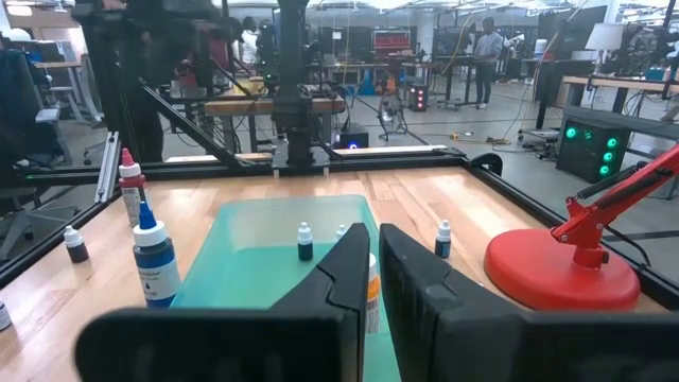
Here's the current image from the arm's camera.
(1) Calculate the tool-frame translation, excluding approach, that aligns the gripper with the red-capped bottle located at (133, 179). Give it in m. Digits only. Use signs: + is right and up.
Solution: [-0.237, -0.063]
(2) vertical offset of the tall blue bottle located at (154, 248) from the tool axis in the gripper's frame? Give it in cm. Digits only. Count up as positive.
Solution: -8.6
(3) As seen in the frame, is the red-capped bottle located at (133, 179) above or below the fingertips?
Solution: above
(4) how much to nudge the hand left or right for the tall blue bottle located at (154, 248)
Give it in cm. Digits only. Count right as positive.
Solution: -16.3
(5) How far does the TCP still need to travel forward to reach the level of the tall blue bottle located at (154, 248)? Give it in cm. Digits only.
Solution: 15.0
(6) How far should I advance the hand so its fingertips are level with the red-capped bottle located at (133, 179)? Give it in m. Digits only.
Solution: 0.258
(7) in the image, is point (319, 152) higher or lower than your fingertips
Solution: higher
